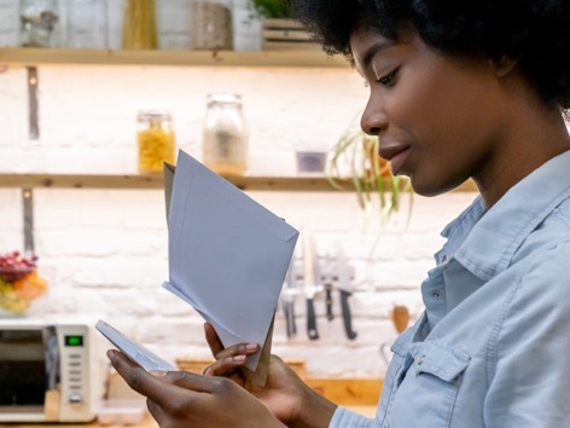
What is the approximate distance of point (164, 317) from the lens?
3.12 m

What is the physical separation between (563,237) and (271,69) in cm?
233

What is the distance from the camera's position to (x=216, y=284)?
3.49ft

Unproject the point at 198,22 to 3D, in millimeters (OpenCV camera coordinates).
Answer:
(-235, -523, 2948)

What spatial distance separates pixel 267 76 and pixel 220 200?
2.14m

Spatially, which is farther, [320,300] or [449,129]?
[320,300]

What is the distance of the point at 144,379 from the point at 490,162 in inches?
14.7

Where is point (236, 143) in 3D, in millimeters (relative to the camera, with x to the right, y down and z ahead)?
(-134, -194, 2959)

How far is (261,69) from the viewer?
3.16 m

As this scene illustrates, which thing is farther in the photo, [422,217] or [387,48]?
[422,217]

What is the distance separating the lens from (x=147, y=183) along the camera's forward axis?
2901 mm

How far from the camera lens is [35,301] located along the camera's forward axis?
3119mm

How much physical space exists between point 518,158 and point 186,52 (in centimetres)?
201

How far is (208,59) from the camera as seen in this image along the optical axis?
2924mm

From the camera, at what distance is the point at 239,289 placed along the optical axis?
3.56 ft

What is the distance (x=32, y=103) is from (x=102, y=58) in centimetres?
34

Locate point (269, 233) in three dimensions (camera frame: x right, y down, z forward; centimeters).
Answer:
(-1, 2, 108)

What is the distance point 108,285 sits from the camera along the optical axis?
3.14 meters

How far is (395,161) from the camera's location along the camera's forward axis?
98 cm

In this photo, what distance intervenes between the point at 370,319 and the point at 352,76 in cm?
72
